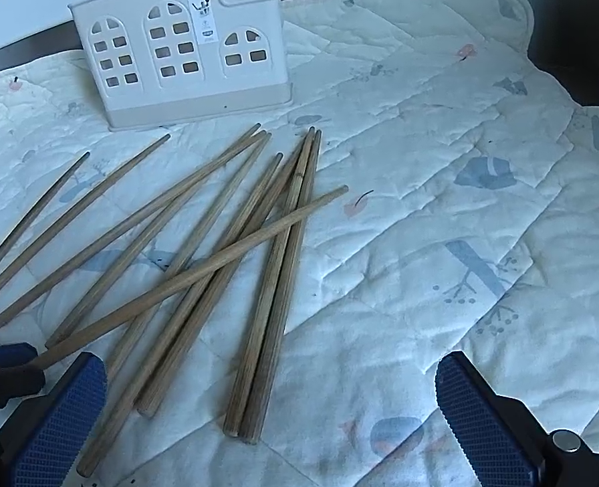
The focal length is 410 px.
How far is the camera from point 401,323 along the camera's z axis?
0.182 meters

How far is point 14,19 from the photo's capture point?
0.431 m

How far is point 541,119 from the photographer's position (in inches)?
11.99

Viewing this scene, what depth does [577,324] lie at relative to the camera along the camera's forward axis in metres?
0.165

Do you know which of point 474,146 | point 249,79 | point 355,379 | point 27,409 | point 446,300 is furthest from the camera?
point 249,79

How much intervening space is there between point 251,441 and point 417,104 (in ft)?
1.018

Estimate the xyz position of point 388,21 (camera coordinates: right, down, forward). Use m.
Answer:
(0.107, -0.255, 0.420)

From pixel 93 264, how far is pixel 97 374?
154mm

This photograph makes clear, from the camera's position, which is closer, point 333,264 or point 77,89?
point 333,264

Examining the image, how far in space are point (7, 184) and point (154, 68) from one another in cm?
19.0

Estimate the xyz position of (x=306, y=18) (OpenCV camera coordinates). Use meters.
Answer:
(0.012, -0.260, 0.427)

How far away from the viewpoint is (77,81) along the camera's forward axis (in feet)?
1.542

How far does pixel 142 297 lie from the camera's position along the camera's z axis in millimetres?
211

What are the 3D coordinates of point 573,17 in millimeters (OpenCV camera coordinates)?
(367, -291, 390)

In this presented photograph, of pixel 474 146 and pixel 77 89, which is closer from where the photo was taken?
pixel 474 146

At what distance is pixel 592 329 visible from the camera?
0.530 feet

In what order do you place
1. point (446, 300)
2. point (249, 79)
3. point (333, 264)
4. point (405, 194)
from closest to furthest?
point (446, 300) < point (333, 264) < point (405, 194) < point (249, 79)

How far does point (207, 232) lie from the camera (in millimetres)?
246

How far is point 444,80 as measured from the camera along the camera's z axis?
1.263 feet

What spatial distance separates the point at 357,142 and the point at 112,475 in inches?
10.55

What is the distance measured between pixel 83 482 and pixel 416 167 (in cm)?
26.6
